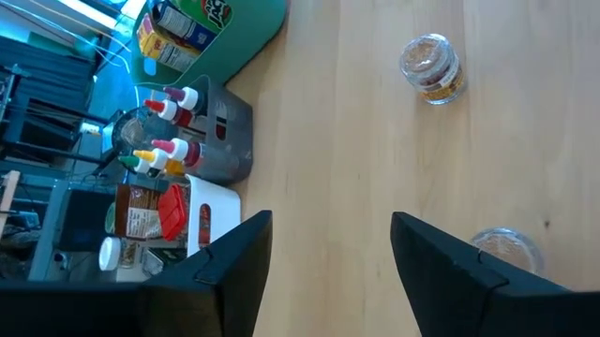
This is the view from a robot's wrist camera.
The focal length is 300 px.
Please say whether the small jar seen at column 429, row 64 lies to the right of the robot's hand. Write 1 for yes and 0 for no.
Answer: 1
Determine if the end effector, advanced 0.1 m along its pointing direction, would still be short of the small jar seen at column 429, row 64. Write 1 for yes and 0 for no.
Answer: 1
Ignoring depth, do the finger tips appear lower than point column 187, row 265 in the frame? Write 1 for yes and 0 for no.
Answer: 0
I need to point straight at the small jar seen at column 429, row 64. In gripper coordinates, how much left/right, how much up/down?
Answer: 0.087 m right and 0.054 m up
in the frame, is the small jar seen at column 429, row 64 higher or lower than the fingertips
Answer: higher
